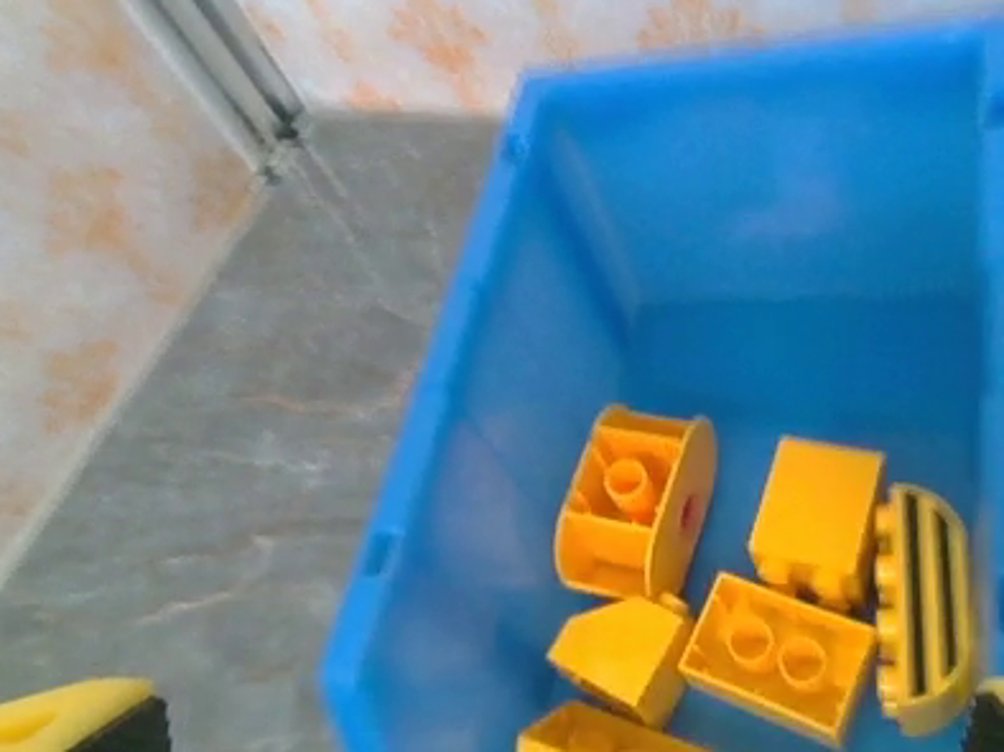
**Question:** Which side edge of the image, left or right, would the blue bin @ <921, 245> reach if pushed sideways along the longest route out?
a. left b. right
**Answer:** a. left

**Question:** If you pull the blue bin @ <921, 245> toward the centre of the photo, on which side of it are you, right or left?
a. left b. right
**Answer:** a. left

